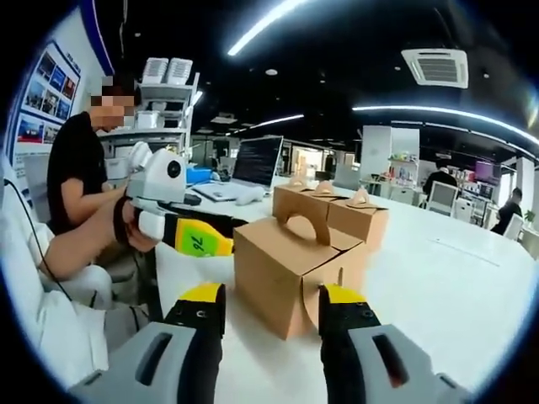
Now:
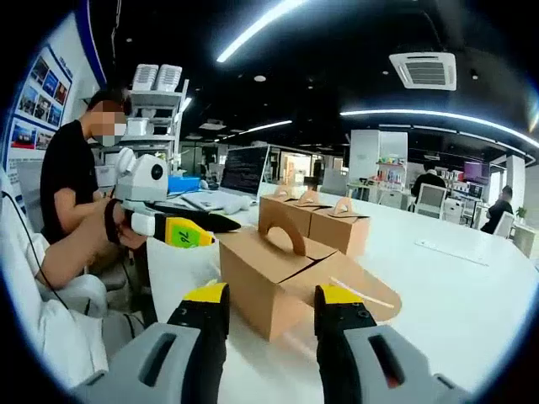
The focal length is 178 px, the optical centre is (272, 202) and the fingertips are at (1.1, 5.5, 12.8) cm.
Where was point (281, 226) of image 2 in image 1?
[302, 214]
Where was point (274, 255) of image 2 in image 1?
[296, 245]
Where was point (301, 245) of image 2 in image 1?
[325, 234]
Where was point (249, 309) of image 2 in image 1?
[265, 304]
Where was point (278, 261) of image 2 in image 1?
[301, 251]
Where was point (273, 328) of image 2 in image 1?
[291, 325]
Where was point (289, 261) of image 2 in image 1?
[312, 251]
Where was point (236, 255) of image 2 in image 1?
[254, 245]
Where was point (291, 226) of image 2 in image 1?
[313, 215]
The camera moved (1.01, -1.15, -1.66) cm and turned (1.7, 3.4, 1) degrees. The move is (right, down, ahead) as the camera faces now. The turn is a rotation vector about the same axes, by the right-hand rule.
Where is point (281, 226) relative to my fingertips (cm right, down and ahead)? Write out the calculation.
Match in image 1: (302, 214)
Lens distortion: too large to triangulate
Depth by eye ~ 17.9 cm
Right of the camera = (x - centre x) * depth / focal length = (281 - 272) * 17.9 / 178 = 0.9 cm
Down from the camera = (y - centre y) * depth / focal length = (226 - 202) * 17.9 / 178 = 2.4 cm
From the fingertips = (right, down, depth) - fingertips = (0.9, 2.4, 17.9) - (1.1, 5.5, 12.8) = (-0.2, -3.1, 5.1) cm
Between the fingers? no
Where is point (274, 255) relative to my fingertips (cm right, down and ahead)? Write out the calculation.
Match in image 1: (296, 245)
Lens distortion: small
Without the rotation = (296, 245) rotated by (-1.7, -3.4, -1) degrees = (286, 250)
Disparity in x = 286 - 274 = 12 px
Pixels from centre = 286 - 272 = 14 px
Depth = (focal length * move right - pixels from centre * move ahead) / disparity = (178 * 1.01 - 14 * (-1.66)) / 12 = (179.78 - (-23.24)) / 12 = 203.02 / 12 = 16.9 cm
Right of the camera ~ 0.3 cm
Down from the camera ~ 5.2 cm
From the fingertips = (right, down, depth) - fingertips = (0.3, 5.2, 16.9) - (1.1, 5.5, 12.8) = (-0.8, -0.3, 4.1) cm
Between the fingers? no
